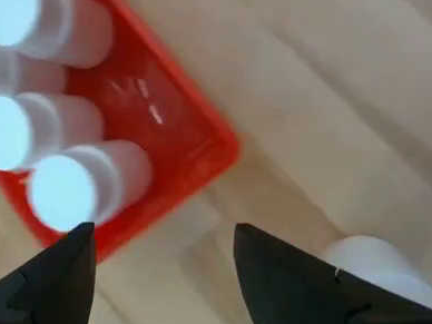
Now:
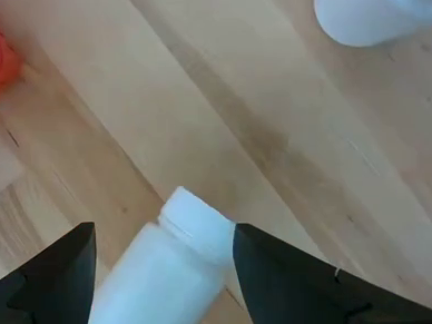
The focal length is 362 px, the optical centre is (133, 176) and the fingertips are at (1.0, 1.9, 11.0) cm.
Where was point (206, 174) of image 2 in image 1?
[397, 216]
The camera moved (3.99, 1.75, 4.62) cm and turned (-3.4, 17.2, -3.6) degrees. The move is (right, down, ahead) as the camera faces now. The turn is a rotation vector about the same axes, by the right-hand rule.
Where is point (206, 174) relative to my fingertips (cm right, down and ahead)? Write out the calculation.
Same point in image 1: (397, 216)
Lens distortion: small
Corrected for the turn = (397, 216) rotated by (3.4, -17.2, 3.6) degrees = (254, 201)
Shift in x = 254 - 206 = 48 px
Pixels from centre = 254 - 133 = 121 px
Depth = (focal length × move right - pixels from centre × move ahead) / shift = (362 × 3.99 - 121 × 4.62) / 48 = (1444.38 - 559.02) / 48 = 885.36 / 48 = 18.4 cm
Right of the camera = (x - centre x) × depth / focal length = (206 - 133) × 18.4 / 362 = 3.7 cm
Down from the camera = (y - centre y) × depth / focal length = (174 - 176) × 18.4 / 362 = -0.1 cm
From the fingertips = (right, down, depth) - fingertips = (3.7, -0.1, 18.4) - (1.0, 1.9, 11.0) = (2.7, -2.0, 7.4) cm
Would the fingertips close on that exact spot? no
